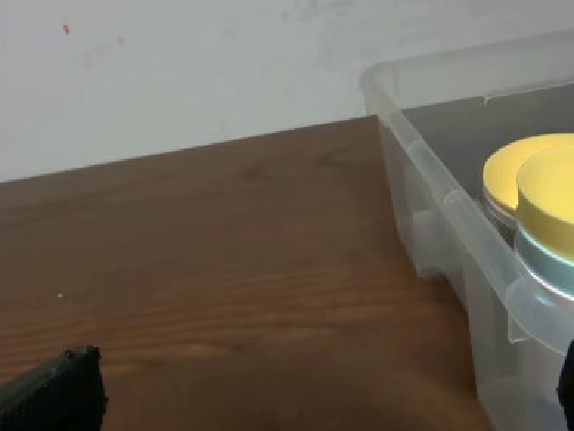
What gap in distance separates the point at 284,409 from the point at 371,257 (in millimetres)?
143

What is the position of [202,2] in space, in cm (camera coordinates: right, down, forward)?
(-9.2, -23.6, 52.8)

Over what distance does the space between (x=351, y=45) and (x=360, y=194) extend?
20.5cm

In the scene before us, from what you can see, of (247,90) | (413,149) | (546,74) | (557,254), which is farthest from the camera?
(247,90)

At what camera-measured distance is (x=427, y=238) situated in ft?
1.151

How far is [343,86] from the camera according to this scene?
0.585 m

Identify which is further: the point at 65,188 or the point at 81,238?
the point at 65,188

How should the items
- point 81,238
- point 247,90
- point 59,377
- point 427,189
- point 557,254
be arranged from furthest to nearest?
point 247,90, point 81,238, point 427,189, point 557,254, point 59,377

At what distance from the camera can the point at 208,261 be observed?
416mm

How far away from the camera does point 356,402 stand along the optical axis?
0.909 ft

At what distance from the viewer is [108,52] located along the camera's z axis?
55.5 cm

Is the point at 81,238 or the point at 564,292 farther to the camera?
the point at 81,238

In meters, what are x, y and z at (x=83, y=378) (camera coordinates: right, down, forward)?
(-0.038, 0.030, 0.093)

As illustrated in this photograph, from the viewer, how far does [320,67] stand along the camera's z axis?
1.871ft

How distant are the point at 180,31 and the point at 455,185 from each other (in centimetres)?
44.0

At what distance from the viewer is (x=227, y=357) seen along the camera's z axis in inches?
12.72

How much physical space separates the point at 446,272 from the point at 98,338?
0.260m

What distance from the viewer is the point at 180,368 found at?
12.74 inches

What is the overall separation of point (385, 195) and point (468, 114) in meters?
0.115

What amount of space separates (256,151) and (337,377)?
34.3 cm

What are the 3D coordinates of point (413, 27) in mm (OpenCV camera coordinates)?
(150, -222, 548)

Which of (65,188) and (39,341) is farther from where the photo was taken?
(65,188)

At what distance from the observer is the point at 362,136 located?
567mm
